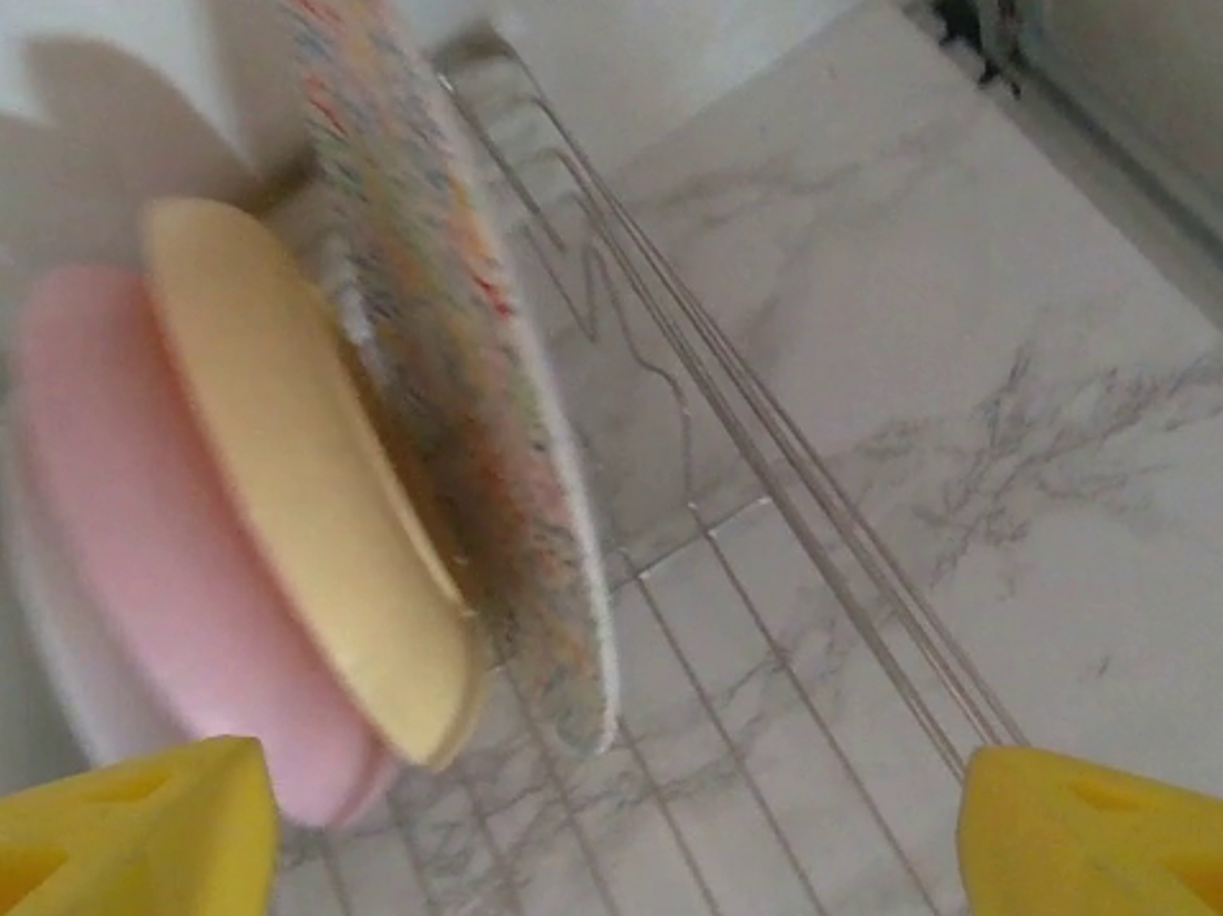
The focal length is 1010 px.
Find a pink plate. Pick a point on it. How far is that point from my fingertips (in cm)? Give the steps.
Where the fingertips would meet: pixel (617, 793), depth ≈ 9.3 cm
Pink plate: pixel (159, 548), depth ≈ 23.7 cm
Ahead = object depth - fingertip depth = 23.7 - 9.3 = 14.4 cm
Right of the fingertips ≈ -10.7 cm
Down from the fingertips ≈ -0.2 cm
Total distance = √(ahead² + right² + down²) = √(14.4² + (-10.7)² + (-0.2)²) = 17.9 cm
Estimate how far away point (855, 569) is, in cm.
36.4
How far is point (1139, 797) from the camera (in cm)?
7.8
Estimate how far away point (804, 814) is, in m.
0.338
